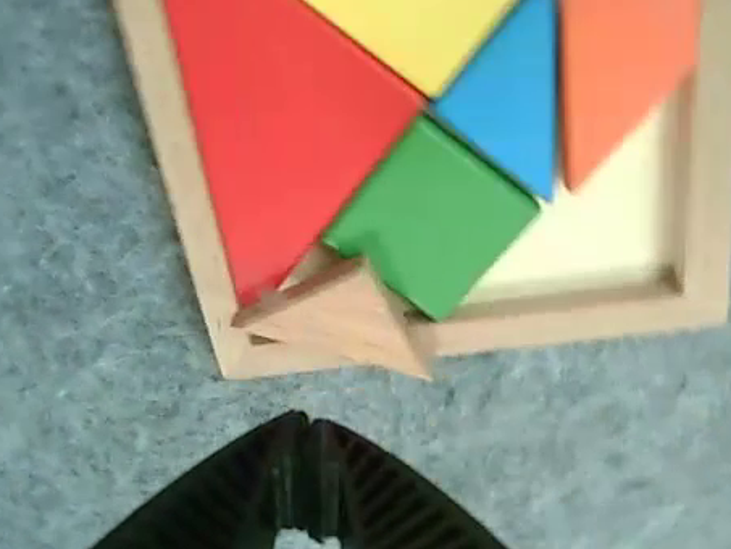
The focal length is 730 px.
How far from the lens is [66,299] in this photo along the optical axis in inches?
7.22

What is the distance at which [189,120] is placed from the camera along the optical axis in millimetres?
155

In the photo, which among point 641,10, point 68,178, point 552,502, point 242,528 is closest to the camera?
point 242,528

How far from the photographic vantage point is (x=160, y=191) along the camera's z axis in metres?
0.171

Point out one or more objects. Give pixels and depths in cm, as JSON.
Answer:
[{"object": "tan wooden triangle", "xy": [339, 317], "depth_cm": 16.9}, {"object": "square wooden tray", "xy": [171, 181], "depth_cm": 16.1}, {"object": "blue triangle", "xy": [513, 96], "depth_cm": 14.9}, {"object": "green square", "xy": [428, 217], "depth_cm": 16.0}, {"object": "red triangle", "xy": [275, 136], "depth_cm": 15.5}]

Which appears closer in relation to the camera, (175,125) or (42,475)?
(175,125)

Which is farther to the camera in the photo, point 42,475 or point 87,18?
point 42,475

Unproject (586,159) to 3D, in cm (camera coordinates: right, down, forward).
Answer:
(4.6, -2.4, 15.3)

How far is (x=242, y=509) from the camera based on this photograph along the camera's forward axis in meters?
0.099

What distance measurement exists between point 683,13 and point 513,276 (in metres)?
0.065

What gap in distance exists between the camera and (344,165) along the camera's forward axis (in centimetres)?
15.7

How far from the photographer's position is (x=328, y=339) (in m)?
0.174

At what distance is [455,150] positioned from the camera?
15.4cm

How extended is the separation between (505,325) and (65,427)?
0.405 feet

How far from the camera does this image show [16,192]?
6.78 inches

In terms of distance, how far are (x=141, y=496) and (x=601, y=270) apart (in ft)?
0.468

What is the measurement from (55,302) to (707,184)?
0.511ft

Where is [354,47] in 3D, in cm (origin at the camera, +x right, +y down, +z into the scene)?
(-0.2, -4.5, 14.7)
